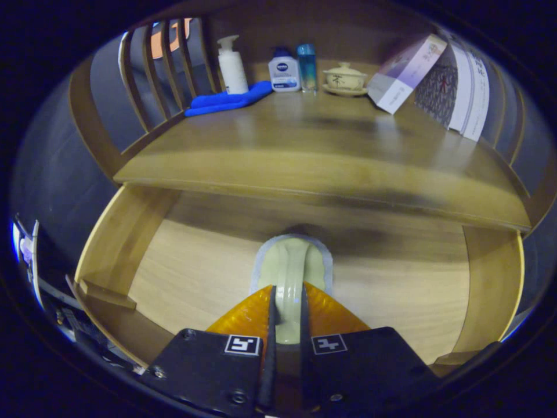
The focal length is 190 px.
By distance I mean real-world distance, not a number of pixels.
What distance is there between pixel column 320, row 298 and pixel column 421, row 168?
13.6 cm

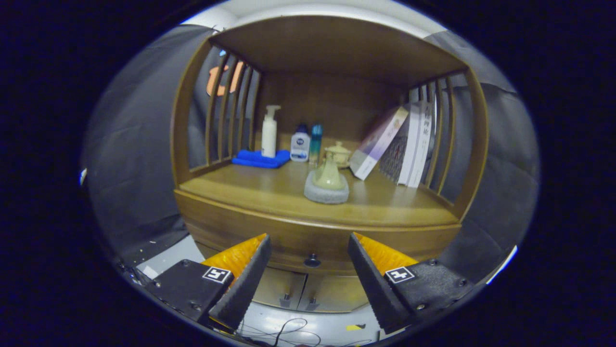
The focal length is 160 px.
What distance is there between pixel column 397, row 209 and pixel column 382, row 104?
41.0 cm

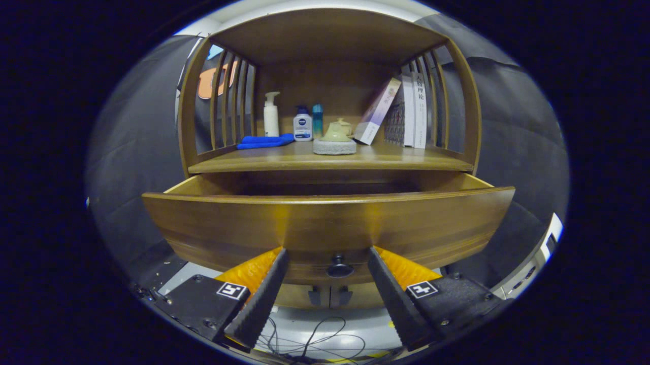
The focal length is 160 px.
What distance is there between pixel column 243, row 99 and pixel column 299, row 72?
22.4 cm

